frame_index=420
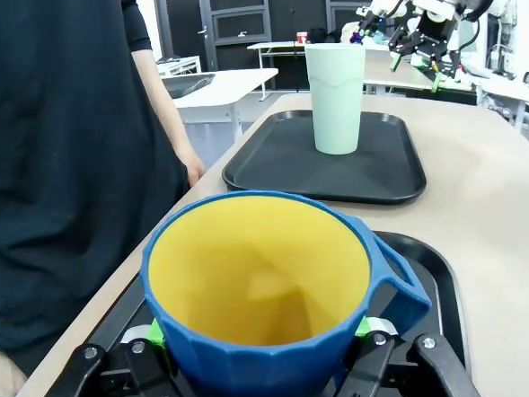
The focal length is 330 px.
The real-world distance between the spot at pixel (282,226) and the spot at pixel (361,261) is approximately 1.5 inches.
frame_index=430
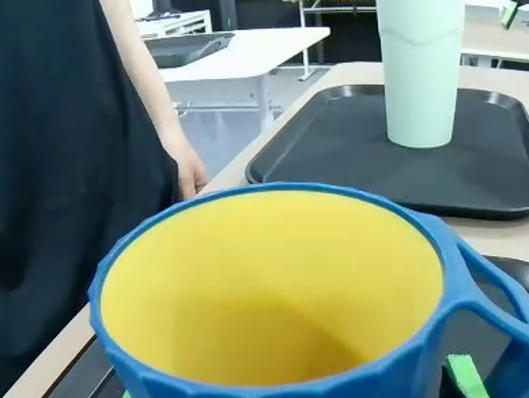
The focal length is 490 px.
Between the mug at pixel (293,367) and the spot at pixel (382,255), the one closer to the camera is the spot at pixel (382,255).
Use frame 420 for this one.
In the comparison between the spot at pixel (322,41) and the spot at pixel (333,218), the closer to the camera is the spot at pixel (333,218).
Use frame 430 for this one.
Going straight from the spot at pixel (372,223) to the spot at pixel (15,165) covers 10.3 inches.
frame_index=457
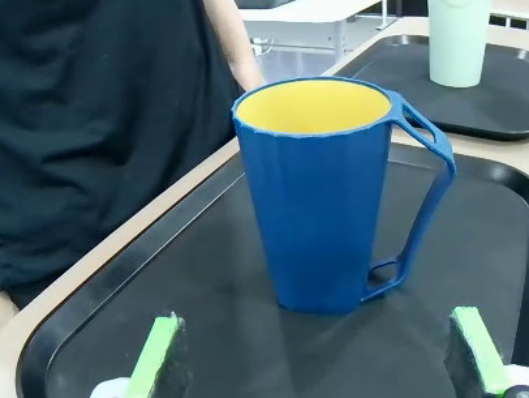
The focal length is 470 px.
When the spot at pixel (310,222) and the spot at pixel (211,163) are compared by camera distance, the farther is the spot at pixel (211,163).
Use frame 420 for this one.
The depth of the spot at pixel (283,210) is 5.1 inches.
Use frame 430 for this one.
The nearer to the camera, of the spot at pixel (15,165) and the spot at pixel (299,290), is the spot at pixel (299,290).
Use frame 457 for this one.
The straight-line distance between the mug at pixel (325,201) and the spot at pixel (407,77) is 16.6 inches.
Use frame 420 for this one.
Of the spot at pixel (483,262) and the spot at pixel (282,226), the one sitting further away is the spot at pixel (483,262).
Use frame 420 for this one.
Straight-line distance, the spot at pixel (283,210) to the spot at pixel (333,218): 0.8 inches.
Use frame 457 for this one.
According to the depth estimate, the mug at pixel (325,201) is 8.4 inches from the camera.
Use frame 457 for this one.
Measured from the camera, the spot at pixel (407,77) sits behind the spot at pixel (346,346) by 13.1 inches.
